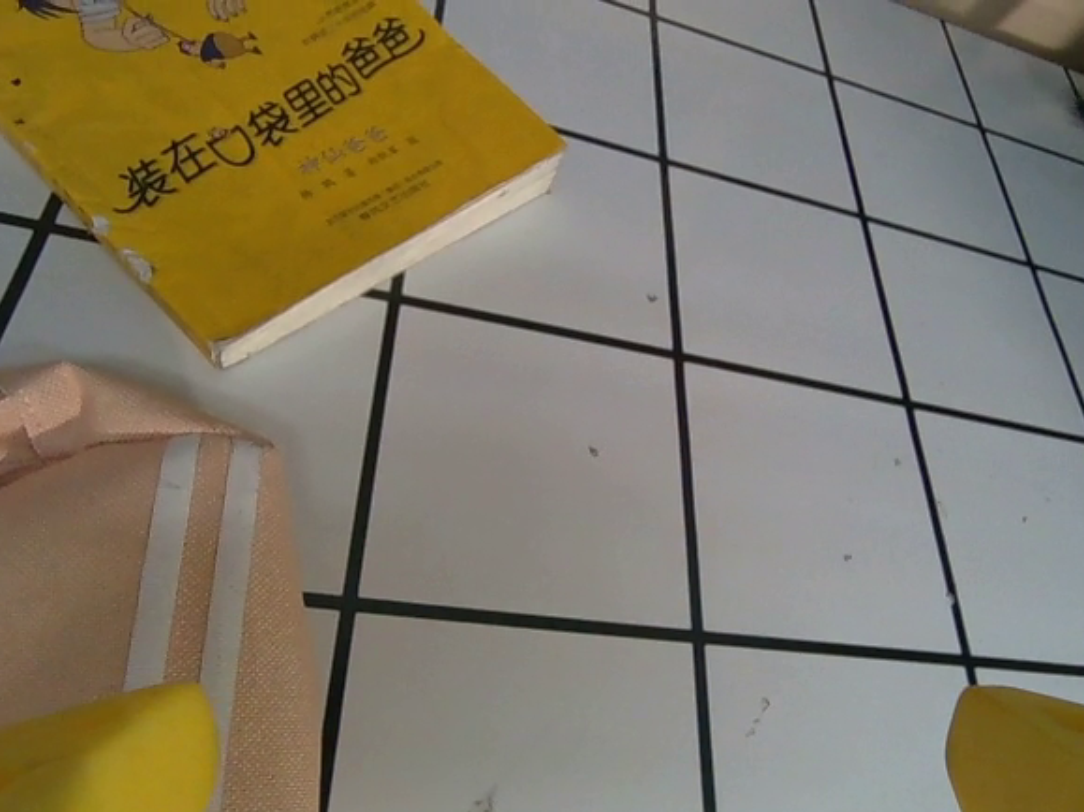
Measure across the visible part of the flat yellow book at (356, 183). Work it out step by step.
Physical size ≈ 15.7 cm
Opposite edges: (45, 183), (551, 183)
Size in pixels = 551 − 45 = 506 px
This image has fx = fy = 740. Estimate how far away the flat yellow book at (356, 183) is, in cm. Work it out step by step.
Depth = focal length × physical size ÷ size in pixels = 740 × 15.7 ÷ 506 = 23.0 cm
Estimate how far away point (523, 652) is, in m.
0.199
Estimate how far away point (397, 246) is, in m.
0.228
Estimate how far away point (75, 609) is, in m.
0.150
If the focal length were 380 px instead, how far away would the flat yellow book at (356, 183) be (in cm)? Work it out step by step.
Depth = focal length × physical size ÷ size in pixels = 380 × 15.7 ÷ 506 = 11.8 cm
